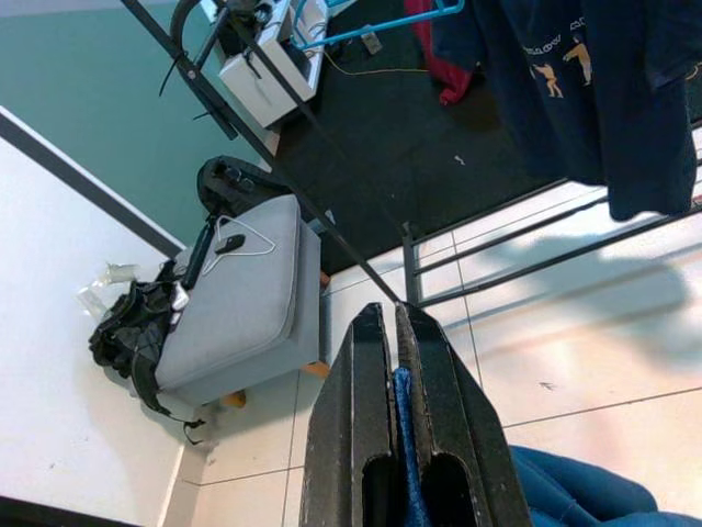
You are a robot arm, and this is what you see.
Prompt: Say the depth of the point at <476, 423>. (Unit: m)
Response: about 0.073 meters

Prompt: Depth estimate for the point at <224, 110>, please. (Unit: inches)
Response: about 27.0 inches

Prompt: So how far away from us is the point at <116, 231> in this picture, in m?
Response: about 1.321 meters

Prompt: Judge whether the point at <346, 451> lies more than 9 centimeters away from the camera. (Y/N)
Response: N

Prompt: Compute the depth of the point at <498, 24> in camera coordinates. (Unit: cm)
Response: about 60.3 centimeters

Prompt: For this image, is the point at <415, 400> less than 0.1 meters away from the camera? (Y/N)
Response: Y

